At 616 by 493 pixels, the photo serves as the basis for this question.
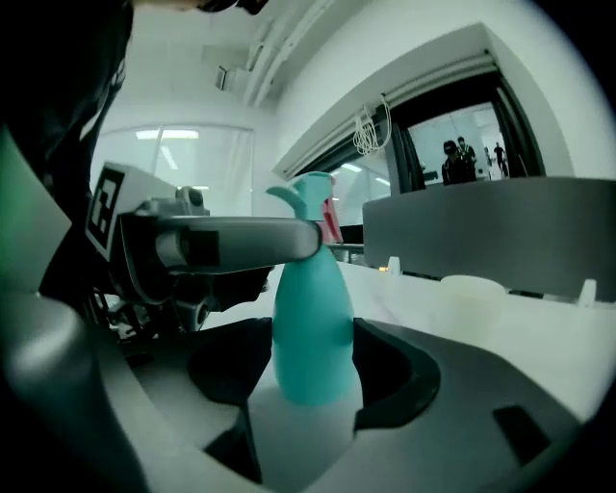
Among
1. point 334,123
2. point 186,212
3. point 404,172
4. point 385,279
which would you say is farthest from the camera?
point 334,123

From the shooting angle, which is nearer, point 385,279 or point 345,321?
point 345,321

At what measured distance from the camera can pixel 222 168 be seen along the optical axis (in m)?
1.43

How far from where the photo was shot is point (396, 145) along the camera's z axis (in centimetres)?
69.3

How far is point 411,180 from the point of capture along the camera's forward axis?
0.75 meters

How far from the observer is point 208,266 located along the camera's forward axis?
0.07 m

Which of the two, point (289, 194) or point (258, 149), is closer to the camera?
point (289, 194)

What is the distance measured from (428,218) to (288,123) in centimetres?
166.8

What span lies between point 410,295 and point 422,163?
3.650ft

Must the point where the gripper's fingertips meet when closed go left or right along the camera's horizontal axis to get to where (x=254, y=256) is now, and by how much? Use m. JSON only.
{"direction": "left", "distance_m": 0.022}

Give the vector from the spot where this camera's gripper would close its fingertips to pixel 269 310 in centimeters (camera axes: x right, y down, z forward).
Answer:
(-7.1, 7.2, 16.6)

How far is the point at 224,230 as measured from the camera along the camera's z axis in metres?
0.07

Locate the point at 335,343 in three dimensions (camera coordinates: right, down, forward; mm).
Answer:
(16, 58, 78)

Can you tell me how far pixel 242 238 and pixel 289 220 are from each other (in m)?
0.03

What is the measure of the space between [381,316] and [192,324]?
0.26m

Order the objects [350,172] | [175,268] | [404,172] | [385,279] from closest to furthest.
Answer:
[175,268]
[385,279]
[404,172]
[350,172]

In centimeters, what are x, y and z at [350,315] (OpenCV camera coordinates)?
(2.6, 4.3, 8.5)

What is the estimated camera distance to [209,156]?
133.1 cm

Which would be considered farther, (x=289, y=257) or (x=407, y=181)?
(x=407, y=181)

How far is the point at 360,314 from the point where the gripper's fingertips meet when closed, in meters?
0.18

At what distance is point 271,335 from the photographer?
3.50 inches

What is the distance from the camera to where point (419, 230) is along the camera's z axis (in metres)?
0.35

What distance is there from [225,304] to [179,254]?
91 millimetres

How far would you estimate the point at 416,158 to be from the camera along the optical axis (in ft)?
2.61

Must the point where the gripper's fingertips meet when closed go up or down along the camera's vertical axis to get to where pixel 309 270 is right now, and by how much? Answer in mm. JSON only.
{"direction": "up", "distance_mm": 38}

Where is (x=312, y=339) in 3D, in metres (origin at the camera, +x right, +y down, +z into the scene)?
(0.002, 0.054, 0.077)

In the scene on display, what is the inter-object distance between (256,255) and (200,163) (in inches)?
77.68
